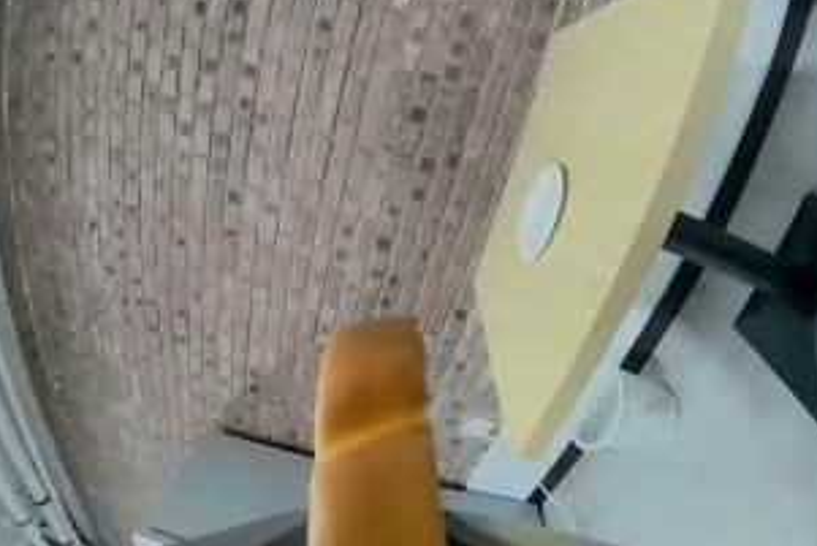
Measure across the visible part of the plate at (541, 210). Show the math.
True span: about 15.4 cm
Edges: (530, 260), (553, 167)
Span in the image = sqrt((553 - 530)^2 + (260 - 167)^2) = 96 px
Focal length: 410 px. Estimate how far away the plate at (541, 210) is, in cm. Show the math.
Distance from the camera = focal length * true span / span in the image = 410 * 15.4 / 96 = 65.8 cm
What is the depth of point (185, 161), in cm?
117.2
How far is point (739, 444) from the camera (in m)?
0.843
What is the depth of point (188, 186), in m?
1.211
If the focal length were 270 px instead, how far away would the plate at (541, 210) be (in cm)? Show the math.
Distance from the camera = focal length * true span / span in the image = 270 * 15.4 / 96 = 43.3 cm
